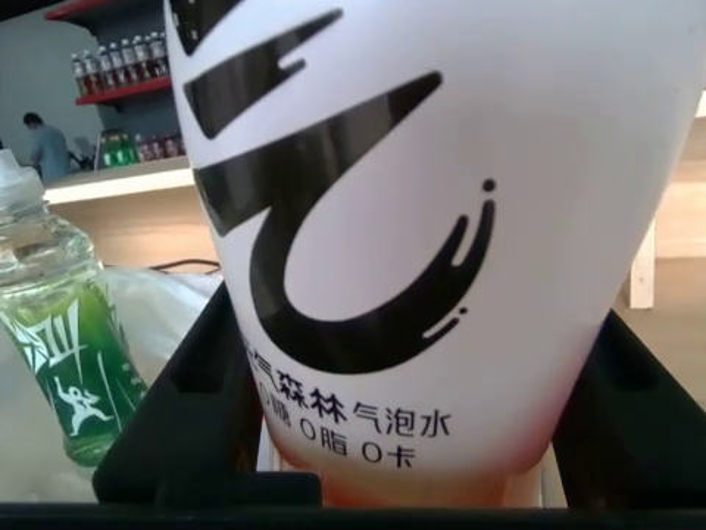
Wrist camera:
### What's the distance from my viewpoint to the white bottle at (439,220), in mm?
54

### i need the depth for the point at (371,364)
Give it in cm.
6.5

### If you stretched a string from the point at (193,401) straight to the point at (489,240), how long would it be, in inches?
2.1

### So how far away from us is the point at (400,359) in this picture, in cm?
6.4

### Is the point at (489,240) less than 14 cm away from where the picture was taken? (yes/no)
yes

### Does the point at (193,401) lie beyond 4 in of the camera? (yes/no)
no

